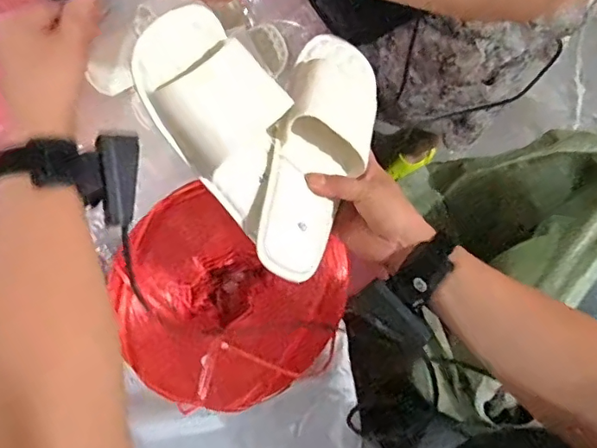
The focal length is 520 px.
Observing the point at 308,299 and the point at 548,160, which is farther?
the point at 548,160

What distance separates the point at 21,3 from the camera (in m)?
0.696

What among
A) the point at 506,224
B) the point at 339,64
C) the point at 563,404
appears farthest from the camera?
the point at 506,224

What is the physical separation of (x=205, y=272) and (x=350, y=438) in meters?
0.302

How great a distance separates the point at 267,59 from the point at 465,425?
0.581m

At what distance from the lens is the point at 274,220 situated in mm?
466

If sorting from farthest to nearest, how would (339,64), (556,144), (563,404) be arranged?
(556,144)
(339,64)
(563,404)

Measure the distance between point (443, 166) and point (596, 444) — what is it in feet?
2.046

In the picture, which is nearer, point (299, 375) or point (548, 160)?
point (299, 375)

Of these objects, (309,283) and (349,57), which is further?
(309,283)

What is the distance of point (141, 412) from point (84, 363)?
480 mm

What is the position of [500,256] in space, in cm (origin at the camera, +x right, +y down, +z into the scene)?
(37.8, 5.9, 97.5)

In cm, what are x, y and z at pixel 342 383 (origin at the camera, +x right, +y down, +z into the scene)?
(6.2, 21.4, 74.3)

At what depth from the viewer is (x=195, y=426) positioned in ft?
2.456

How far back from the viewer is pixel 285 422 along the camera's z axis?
73.8 cm

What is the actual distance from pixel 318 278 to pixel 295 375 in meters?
0.118

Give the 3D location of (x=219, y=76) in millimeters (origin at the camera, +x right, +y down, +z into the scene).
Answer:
(-68, -127, 438)

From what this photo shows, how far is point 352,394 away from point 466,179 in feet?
1.447

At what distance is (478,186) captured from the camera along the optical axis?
37.20 inches

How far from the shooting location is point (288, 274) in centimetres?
47.4

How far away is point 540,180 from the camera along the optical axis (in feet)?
2.919

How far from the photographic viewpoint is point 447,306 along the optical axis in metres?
0.451

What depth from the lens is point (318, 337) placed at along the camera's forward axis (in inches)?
25.22
